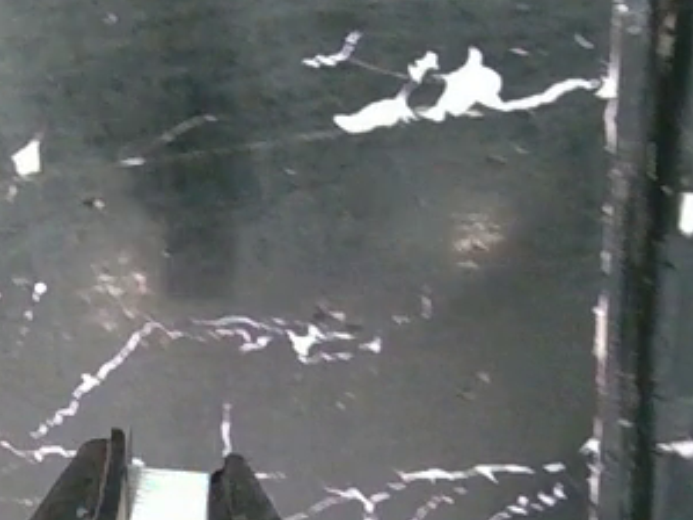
[INFO] the spot at (499, 242) compared to the spot at (63, 56), nearer: The spot at (63, 56).
[INFO] the spot at (587, 45) depth estimate: 6.6 in.
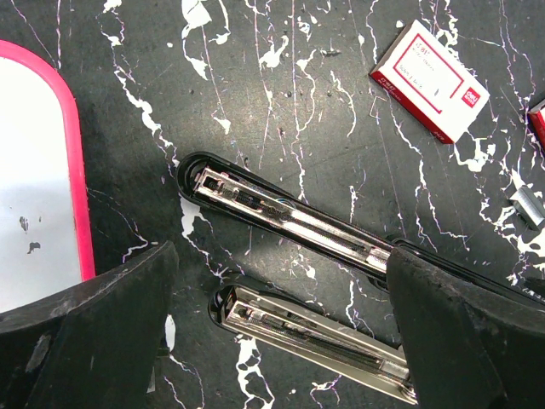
[INFO] the spot at (209, 300) compared to the spot at (141, 325), nearer: The spot at (141, 325).
[INFO] the spot at (299, 66) depth estimate: 8.5 in.
